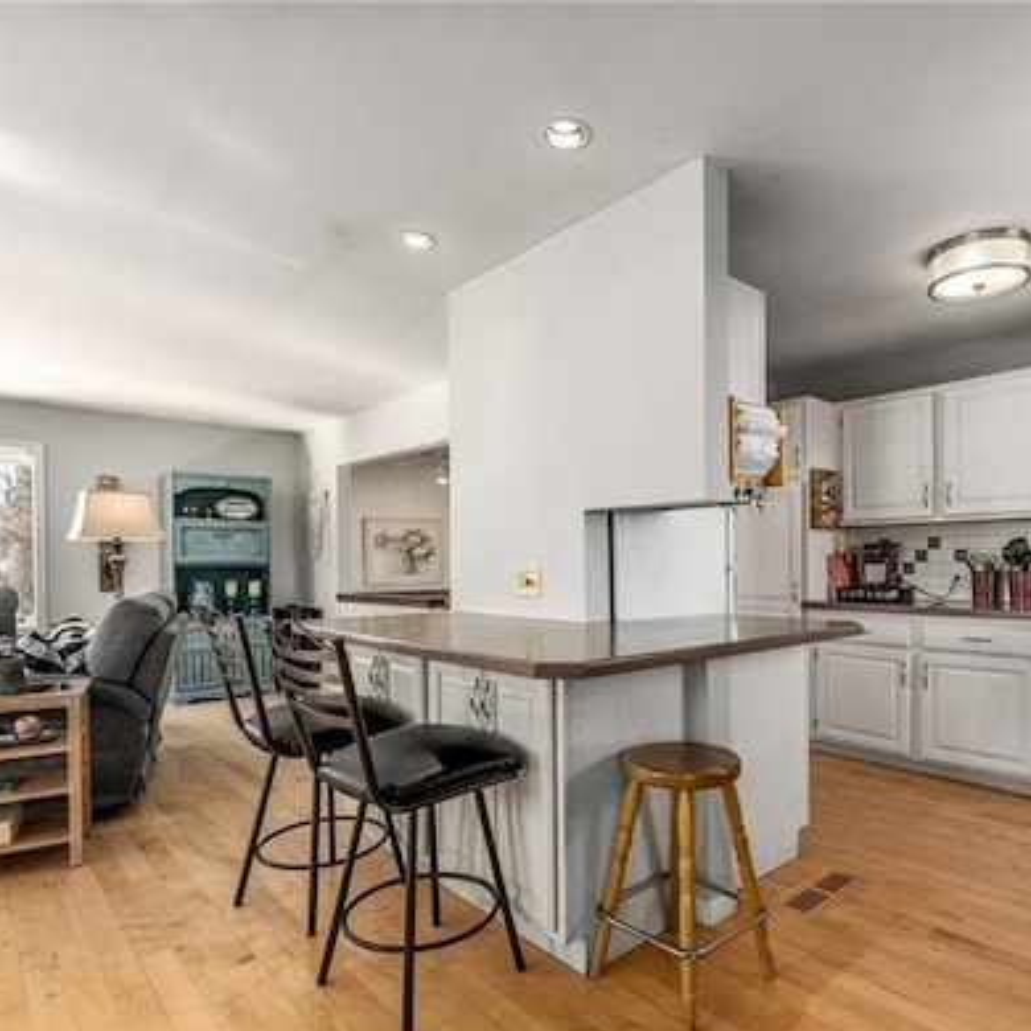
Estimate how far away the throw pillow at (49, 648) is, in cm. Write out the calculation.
Endpoints: (15, 645), (89, 645)
Physical size ≈ 35.9 cm
Size in the image = 89 − 15 = 74 px
Focal length ≈ 730 px
Distance from the camera = focal length × physical size ÷ size in the image = 730 × 35.9 ÷ 74 = 354.1 cm
